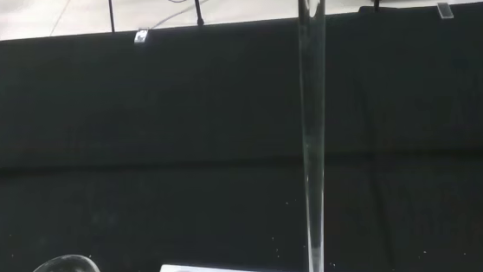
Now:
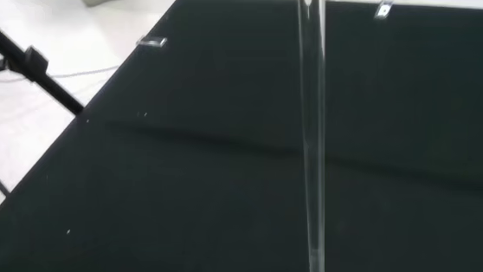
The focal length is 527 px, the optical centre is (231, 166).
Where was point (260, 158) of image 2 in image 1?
[38, 178]
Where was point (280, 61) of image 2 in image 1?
[52, 92]
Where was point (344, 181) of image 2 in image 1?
[113, 182]
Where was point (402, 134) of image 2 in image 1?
[159, 134]
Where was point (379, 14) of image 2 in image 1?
[136, 39]
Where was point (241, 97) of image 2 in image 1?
[18, 129]
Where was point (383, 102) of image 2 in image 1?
[143, 111]
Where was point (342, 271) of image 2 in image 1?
[114, 254]
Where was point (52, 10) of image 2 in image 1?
out of view
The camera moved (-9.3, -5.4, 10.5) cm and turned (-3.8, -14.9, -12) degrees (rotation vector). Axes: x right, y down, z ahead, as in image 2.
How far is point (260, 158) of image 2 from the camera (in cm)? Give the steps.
Match in image 1: (38, 178)
Lens distortion: small
Without the rotation = (38, 178) rotated by (3.8, 14.9, 12) degrees = (187, 119)
Disparity in x = 187 - 260 = -73 px
Pixels from centre = 187 - 231 = -44 px
Depth = (focal length * move right - pixels from centre * move ahead) / disparity = (527 * (-9.3) - (-44) * 10.5) / (-73) = (-4901.1 - (-462)) / (-73) = -4439.1 / (-73) = 60.8 cm
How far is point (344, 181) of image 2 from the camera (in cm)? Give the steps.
Match in image 1: (113, 182)
Lens distortion: small
Without the rotation = (113, 182) rotated by (3.8, 14.9, 12) degrees = (254, 137)
Disparity in x = 254 - 344 = -90 px
Pixels from centre = 254 - 231 = 23 px
Depth = (focal length * move right - pixels from centre * move ahead) / disparity = (527 * (-9.3) - 23 * 10.5) / (-90) = (-4901.1 - 241.5) / (-90) = -5142.6 / (-90) = 57.1 cm
